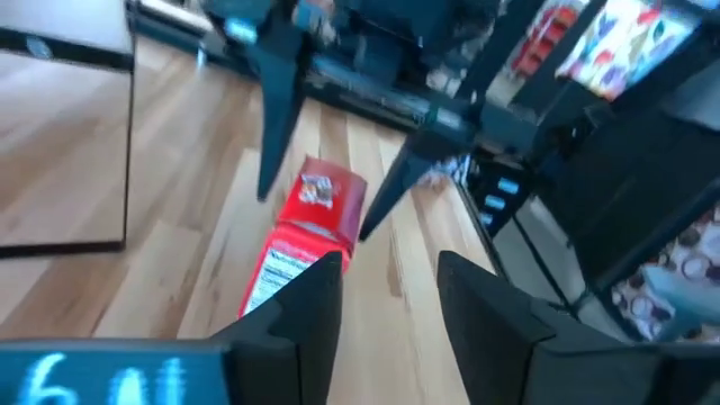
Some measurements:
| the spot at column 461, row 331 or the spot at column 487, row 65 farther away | the spot at column 487, row 65 |
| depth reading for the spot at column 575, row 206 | 2.623 m |
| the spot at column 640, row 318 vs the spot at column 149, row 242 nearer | the spot at column 149, row 242 |
